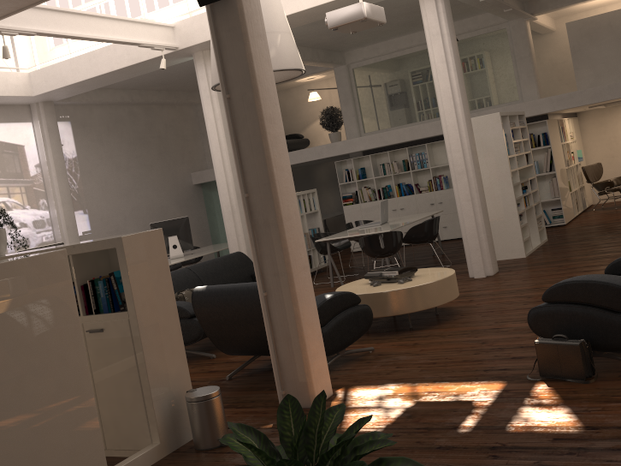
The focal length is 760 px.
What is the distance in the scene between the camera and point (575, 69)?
1809 centimetres

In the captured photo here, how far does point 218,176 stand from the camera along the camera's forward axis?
14903 millimetres

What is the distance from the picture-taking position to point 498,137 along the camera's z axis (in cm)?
1395

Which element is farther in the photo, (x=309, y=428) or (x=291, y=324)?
(x=291, y=324)

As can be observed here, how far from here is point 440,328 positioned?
31.2 ft

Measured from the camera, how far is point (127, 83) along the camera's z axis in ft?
61.1

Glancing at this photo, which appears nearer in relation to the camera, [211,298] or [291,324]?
[291,324]

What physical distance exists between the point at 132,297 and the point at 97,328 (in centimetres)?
52

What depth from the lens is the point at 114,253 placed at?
7.08 m

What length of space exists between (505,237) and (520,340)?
6.17 m

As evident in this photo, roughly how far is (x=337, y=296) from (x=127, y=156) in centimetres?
1273

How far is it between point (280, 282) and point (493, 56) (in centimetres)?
1328

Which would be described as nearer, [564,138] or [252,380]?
[252,380]

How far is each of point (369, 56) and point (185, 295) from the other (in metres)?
11.0

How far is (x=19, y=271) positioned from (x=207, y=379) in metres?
4.01

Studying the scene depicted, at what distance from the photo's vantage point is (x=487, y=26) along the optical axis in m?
18.4

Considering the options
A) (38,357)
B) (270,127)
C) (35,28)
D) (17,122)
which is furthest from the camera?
(17,122)

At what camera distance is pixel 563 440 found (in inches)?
211

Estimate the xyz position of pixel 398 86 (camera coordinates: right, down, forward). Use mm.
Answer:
(2299, -3829, 19815)

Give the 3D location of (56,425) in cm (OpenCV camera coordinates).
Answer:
(-186, 140, 558)

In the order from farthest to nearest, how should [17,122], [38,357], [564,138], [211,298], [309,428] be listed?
[564,138]
[17,122]
[211,298]
[38,357]
[309,428]

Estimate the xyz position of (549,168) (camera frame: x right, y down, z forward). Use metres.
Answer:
(5.54, -1.50, 17.70)

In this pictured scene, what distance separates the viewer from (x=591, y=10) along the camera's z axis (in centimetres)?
2084
